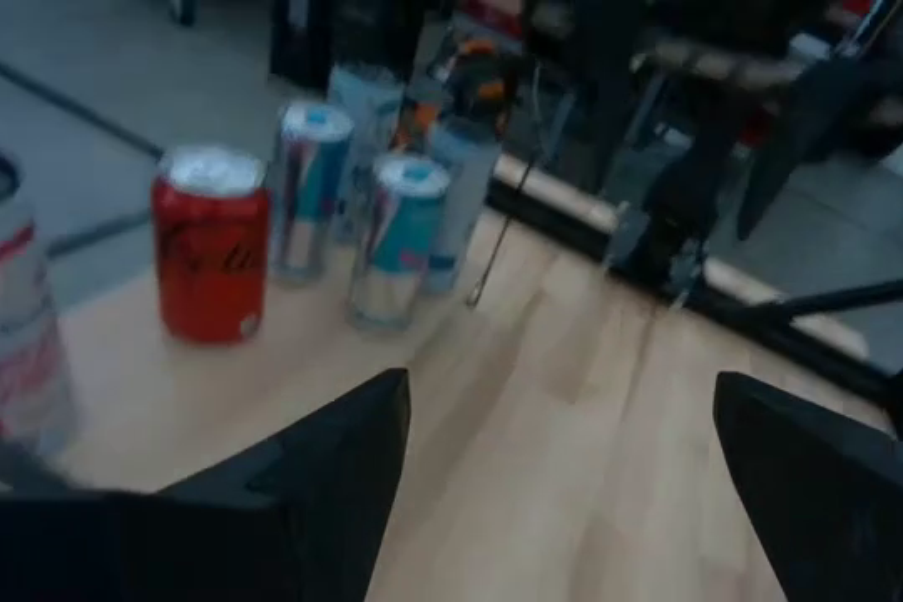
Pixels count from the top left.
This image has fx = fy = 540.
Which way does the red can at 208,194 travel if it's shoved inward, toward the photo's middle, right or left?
right

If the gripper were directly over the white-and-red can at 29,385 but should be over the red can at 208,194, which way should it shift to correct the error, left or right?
right

